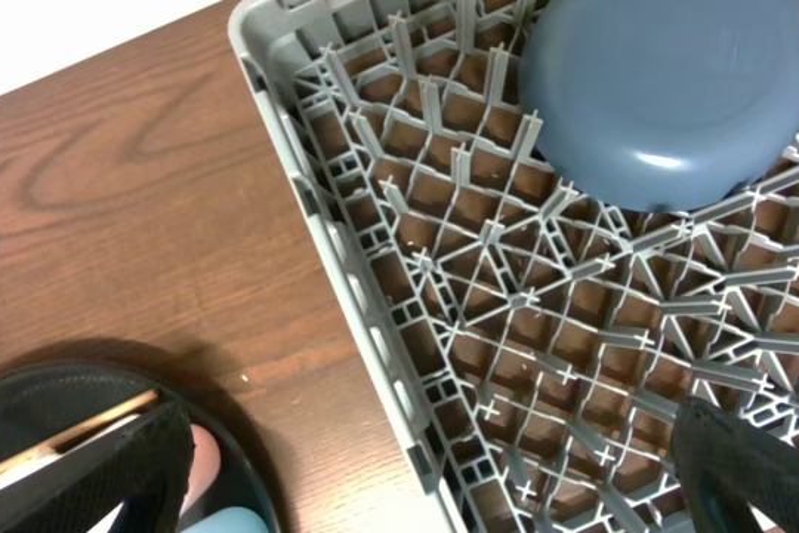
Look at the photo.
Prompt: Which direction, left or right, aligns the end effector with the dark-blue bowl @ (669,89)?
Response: Right, no doubt.

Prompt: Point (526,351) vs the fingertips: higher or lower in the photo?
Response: In the photo, point (526,351) appears higher than the fingertips.

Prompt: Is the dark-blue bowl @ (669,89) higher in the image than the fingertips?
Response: Yes.

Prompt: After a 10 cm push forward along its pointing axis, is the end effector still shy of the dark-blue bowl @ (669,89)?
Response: Yes

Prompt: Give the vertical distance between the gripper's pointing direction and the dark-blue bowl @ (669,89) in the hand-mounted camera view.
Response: The dark-blue bowl @ (669,89) is 4.6 cm up.

